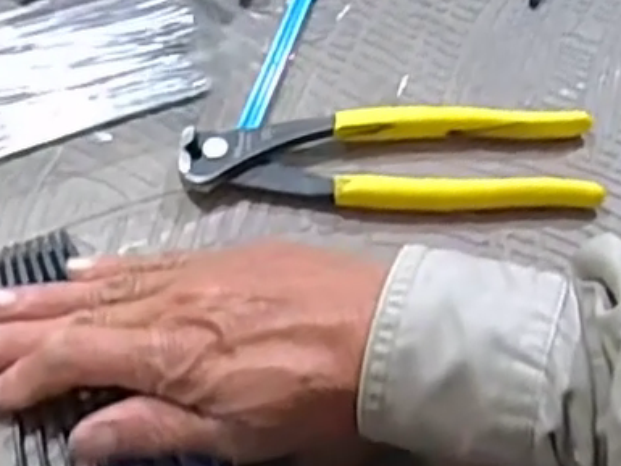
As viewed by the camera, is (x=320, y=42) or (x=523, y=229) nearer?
(x=523, y=229)

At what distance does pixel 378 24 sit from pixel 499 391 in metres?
0.204

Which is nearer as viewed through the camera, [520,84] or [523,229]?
[523,229]

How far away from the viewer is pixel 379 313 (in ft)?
0.979

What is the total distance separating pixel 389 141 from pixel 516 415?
5.63 inches

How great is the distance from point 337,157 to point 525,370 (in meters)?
0.141

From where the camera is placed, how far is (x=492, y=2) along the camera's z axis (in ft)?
1.409

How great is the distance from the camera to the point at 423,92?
15.96 inches

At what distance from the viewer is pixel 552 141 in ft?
1.269

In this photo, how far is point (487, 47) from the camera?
416 millimetres

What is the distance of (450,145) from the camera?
1.256 feet

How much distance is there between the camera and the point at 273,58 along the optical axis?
1.344 feet

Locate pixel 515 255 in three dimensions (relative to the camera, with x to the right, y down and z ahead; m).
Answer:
(0.080, 0.009, 0.359)

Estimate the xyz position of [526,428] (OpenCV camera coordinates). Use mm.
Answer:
(66, 59, 280)

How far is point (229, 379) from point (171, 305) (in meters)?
0.035

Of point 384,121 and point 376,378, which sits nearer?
point 376,378

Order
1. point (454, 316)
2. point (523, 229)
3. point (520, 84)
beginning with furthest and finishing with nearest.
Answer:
point (520, 84)
point (523, 229)
point (454, 316)

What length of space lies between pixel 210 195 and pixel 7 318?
0.298ft

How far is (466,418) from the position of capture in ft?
0.948

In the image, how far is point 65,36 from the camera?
0.425 metres

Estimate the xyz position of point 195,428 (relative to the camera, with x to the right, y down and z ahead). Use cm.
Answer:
(-3.7, 6.4, 30.5)

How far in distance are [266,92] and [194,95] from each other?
0.032 meters

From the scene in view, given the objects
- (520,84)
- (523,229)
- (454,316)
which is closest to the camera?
(454,316)
